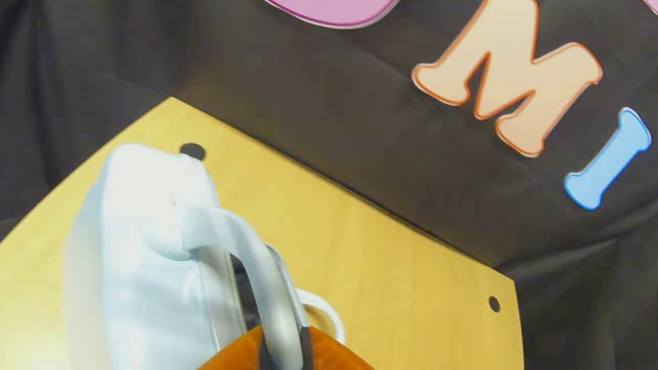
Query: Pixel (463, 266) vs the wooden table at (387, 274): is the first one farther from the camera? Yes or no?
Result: Yes
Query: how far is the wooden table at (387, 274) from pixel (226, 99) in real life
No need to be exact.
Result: Roughly 521 mm
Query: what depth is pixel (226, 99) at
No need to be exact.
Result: Roughly 633 mm
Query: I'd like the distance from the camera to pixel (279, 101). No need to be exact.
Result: Roughly 616 mm
